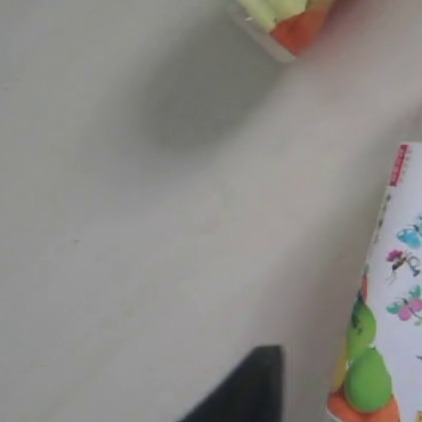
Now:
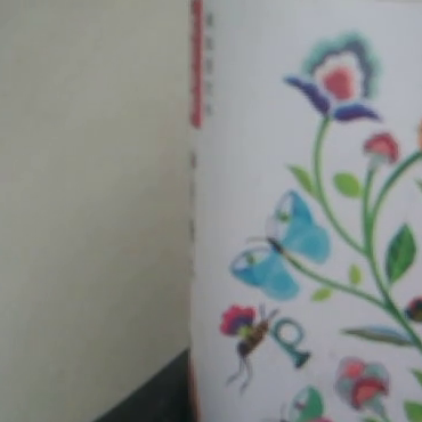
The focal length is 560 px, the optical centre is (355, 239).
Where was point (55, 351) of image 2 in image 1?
hidden
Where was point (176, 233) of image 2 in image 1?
hidden
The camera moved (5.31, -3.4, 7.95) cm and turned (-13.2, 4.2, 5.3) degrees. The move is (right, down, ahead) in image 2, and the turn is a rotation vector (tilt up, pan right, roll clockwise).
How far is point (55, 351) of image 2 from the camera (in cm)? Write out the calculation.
Match in image 1: hidden, so can't triangulate
Depth by eye ≈ 21.0 cm
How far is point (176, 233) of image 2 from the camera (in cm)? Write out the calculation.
Match in image 1: hidden, so can't triangulate
Depth by eye ≈ 19.2 cm
